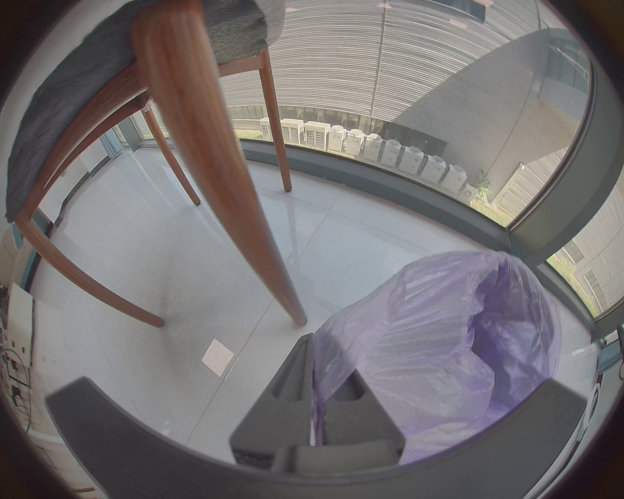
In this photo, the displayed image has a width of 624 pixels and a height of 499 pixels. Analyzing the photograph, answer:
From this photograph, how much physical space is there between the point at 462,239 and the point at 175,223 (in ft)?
3.176

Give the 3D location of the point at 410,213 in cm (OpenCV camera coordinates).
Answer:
(32.0, -11.8, 49.0)

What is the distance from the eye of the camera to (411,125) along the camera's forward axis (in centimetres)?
38.5

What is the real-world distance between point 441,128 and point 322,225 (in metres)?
0.461

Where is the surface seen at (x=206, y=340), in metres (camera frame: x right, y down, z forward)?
(-0.231, 0.200, 0.306)

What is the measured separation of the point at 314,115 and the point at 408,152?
0.344m

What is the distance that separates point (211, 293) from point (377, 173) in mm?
608

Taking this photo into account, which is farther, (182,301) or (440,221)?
(440,221)

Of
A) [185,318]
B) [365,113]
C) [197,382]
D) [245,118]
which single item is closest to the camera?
[197,382]

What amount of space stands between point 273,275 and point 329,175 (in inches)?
20.16

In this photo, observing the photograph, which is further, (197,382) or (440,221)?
(440,221)

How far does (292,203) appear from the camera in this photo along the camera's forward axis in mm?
510

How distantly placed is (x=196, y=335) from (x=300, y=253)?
0.316m

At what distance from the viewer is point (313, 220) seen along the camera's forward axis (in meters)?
0.472

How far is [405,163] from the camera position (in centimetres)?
48.2

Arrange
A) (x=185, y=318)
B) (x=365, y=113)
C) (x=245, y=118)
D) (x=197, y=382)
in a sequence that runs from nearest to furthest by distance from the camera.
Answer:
(x=197, y=382)
(x=185, y=318)
(x=365, y=113)
(x=245, y=118)

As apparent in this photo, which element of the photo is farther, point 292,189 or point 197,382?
point 292,189

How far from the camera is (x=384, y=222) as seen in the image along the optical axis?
0.470 meters

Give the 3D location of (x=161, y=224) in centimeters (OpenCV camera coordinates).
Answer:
(-54.6, -9.3, 48.5)

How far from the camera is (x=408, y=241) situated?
0.435 metres

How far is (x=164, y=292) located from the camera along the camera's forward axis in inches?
14.15

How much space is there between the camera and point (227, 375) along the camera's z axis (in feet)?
0.894

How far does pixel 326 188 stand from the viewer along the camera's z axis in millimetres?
543
